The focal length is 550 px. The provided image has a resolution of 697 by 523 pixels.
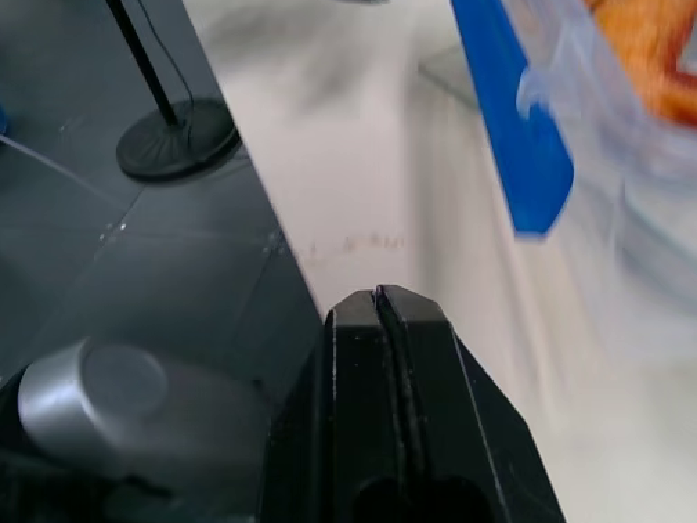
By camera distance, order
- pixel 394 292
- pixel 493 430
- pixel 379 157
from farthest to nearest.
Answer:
pixel 379 157, pixel 394 292, pixel 493 430

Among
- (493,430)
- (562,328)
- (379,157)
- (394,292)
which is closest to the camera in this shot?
(493,430)

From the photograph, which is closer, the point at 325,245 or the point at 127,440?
the point at 325,245

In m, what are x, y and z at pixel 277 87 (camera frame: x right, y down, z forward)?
(-0.041, -0.099, 0.311)

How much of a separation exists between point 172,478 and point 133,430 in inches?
2.06

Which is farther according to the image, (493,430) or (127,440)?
(127,440)

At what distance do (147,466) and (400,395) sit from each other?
348 mm

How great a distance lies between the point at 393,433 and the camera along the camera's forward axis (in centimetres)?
6.0

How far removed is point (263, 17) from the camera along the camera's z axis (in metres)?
0.358

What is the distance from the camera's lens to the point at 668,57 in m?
0.177

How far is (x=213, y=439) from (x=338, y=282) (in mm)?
243

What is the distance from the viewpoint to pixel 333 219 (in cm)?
24.2

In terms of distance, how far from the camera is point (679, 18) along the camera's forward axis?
0.619 ft

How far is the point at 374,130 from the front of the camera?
0.893ft

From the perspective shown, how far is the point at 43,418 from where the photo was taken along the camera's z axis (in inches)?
13.15

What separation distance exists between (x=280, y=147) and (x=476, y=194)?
10.6 centimetres

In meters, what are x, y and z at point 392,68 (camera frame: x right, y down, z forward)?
(0.024, -0.106, 0.299)

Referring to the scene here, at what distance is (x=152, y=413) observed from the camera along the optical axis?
0.368 meters

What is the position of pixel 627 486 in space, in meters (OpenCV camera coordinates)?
(0.079, 0.064, 0.151)

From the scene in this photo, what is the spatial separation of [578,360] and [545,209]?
0.075 meters

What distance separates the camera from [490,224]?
21.9cm

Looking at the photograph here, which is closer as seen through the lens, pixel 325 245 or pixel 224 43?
pixel 325 245
